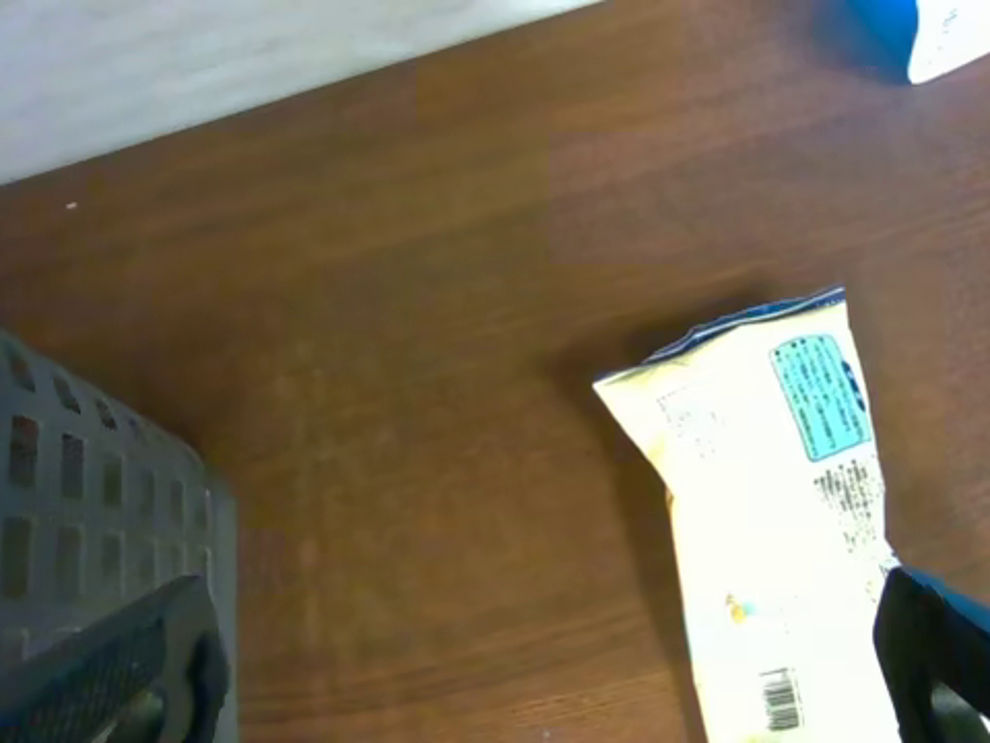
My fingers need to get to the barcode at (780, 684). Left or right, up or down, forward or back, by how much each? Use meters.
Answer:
right: 0.106 m / down: 0.190 m / forward: 0.141 m
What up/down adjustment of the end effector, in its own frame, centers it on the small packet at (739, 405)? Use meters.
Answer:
down: 0.085 m
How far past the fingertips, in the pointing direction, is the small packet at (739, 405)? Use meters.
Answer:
around 0.215 m
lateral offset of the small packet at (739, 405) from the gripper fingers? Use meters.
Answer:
right: 0.092 m
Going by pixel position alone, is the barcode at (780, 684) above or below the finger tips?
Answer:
below
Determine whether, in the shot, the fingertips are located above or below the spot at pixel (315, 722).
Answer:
above
